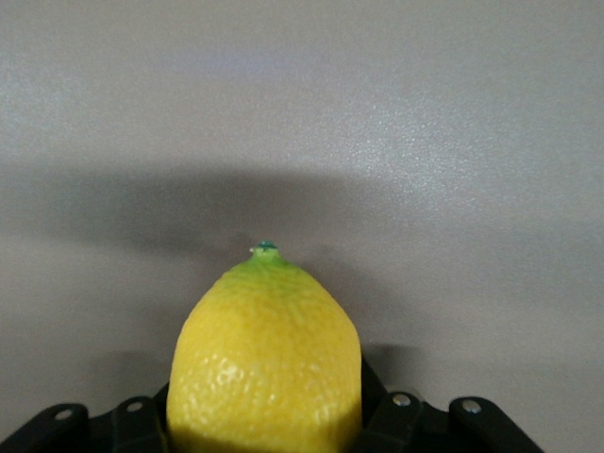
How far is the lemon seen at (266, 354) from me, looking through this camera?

0.09 meters

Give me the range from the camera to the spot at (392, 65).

0.14 meters

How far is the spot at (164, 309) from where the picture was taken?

0.15 meters

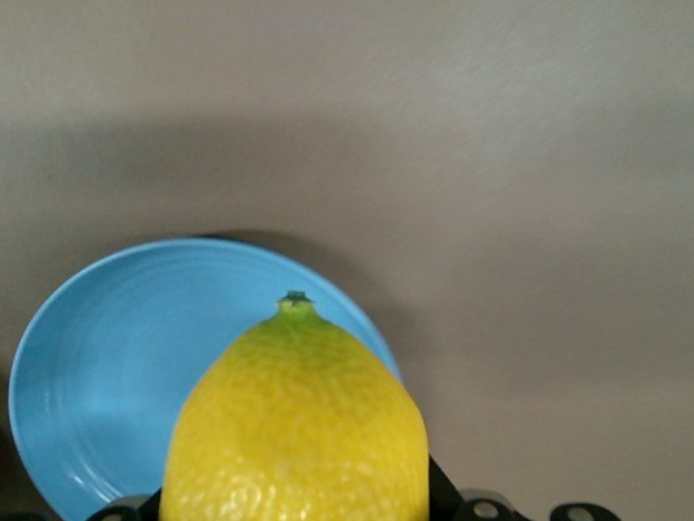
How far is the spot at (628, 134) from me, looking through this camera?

0.24 meters

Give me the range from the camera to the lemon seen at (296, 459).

0.10 meters

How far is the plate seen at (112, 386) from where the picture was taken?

0.26 meters

